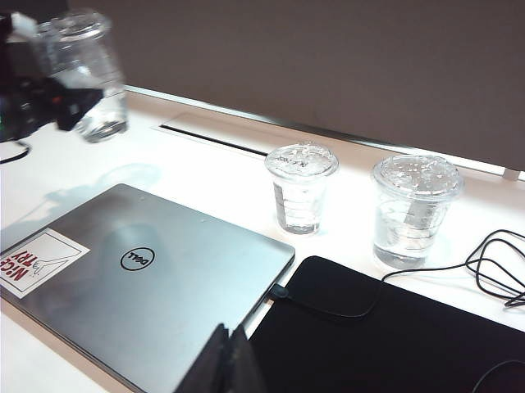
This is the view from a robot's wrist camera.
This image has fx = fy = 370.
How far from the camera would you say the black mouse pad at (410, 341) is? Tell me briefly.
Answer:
The depth is 14.7 in.
